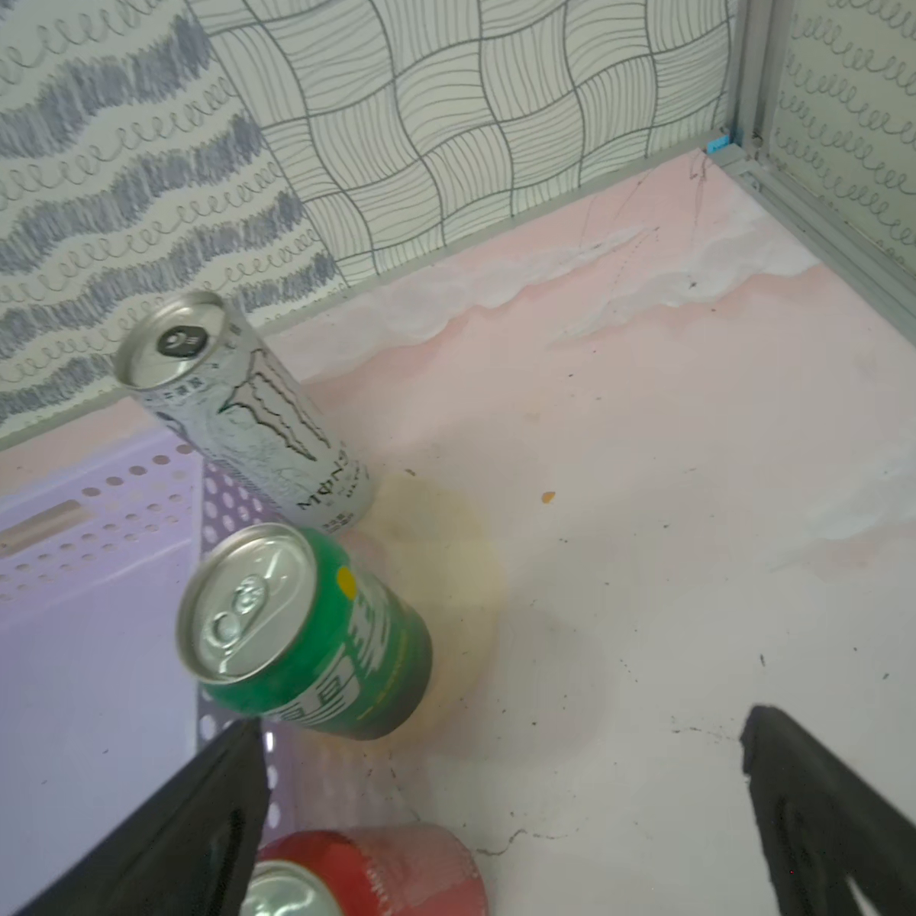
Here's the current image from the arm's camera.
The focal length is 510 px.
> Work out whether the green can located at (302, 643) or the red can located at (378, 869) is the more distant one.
The green can
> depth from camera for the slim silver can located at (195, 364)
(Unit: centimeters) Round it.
About 21 centimeters
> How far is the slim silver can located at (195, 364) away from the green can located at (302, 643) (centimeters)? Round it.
About 12 centimeters
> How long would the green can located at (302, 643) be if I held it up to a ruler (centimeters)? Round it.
About 11 centimeters
